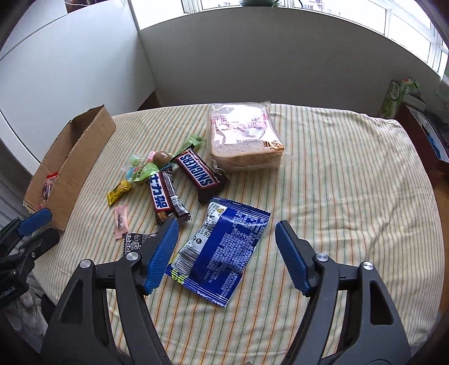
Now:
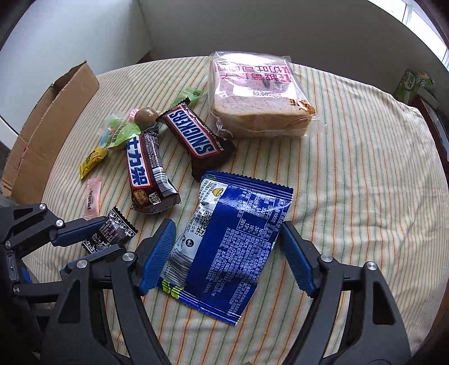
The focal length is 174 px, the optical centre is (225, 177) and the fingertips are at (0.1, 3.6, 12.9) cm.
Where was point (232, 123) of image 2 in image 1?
[224, 163]
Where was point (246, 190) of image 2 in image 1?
[239, 211]
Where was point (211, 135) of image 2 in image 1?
[210, 172]
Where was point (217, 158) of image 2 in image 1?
[215, 188]
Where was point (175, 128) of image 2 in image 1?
[184, 167]
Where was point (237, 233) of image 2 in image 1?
[231, 237]
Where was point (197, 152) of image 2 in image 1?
[201, 184]
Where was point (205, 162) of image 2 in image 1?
[207, 192]
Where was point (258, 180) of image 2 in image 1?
[245, 205]
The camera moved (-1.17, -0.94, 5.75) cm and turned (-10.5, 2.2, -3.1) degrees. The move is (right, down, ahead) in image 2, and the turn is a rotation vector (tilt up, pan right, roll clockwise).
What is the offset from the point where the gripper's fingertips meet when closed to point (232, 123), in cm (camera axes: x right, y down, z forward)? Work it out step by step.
Match in image 1: (224, 163)
Lens distortion: small
With the camera's turn undone = (224, 163) rotated by (10.5, -2.2, 3.1) degrees = (219, 130)
Disparity in x = 219 - 232 = -13 px
Pixels from centre = 219 - 225 = -6 px
Depth = (focal length * move right - pixels from centre * move ahead) / disparity = (174 * (-1.17) - (-6) * 5.75) / (-13) = (-203.58 - (-34.5)) / (-13) = -169.08 / (-13) = 13.0 cm
Right of the camera ~ 0.6 cm
Down from the camera ~ -4.2 cm
From the fingertips = (right, down, depth) - fingertips = (0.6, -4.2, 13.0) - (0.1, 3.6, 12.9) = (0.5, -7.8, 0.1) cm
Between the fingers? no
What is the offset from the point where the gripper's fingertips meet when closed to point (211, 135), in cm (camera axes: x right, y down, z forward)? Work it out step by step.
Match in image 1: (210, 172)
Lens distortion: small
With the camera's turn undone = (210, 172) rotated by (10.5, -2.2, 3.1) degrees = (204, 138)
Disparity in x = 204 - 211 = -7 px, too small to triangulate
Estimated depth ~ 13.3 cm
Right of the camera = (x - centre x) * depth / focal length = (211 - 225) * 13.3 / 174 = -1.1 cm
Down from the camera = (y - centre y) * depth / focal length = (135 - 177) * 13.3 / 174 = -3.2 cm
From the fingertips = (right, down, depth) - fingertips = (-1.1, -3.2, 13.3) - (0.1, 3.6, 12.9) = (-1.2, -6.8, 0.4) cm
Between the fingers? no
